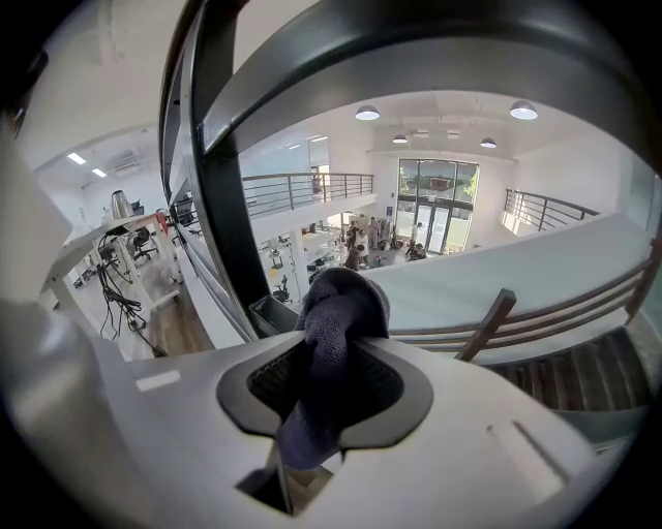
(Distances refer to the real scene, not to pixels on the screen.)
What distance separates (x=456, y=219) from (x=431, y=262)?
16.489 ft

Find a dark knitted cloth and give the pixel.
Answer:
[333, 310]

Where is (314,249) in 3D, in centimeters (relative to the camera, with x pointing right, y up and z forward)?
(-38.9, 25.9, 399.1)

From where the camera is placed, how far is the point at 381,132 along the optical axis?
423.4cm

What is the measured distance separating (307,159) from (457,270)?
4.304 meters

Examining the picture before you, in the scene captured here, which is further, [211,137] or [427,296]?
[427,296]

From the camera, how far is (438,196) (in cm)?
450.5

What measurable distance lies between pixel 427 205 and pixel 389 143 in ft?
8.204

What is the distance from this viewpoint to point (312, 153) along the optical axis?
12.554 feet

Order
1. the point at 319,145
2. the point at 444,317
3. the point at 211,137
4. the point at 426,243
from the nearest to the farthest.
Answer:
the point at 211,137, the point at 444,317, the point at 319,145, the point at 426,243

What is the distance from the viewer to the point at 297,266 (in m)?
3.463

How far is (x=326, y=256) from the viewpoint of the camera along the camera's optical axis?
4.359 metres

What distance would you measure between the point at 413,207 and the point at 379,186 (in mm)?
1472

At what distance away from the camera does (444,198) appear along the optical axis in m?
4.412

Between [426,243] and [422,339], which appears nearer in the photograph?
[422,339]

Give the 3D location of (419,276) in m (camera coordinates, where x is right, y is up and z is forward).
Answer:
(0.770, -0.146, 1.235)

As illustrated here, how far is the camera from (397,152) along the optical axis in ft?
14.195

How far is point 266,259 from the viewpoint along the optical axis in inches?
229.29
